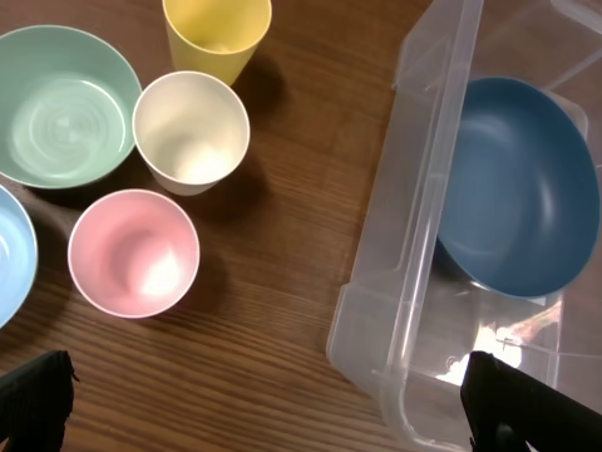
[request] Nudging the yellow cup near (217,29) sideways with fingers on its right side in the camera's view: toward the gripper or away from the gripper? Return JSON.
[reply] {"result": "away from the gripper"}
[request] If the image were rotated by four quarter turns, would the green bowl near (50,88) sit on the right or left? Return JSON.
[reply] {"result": "left"}
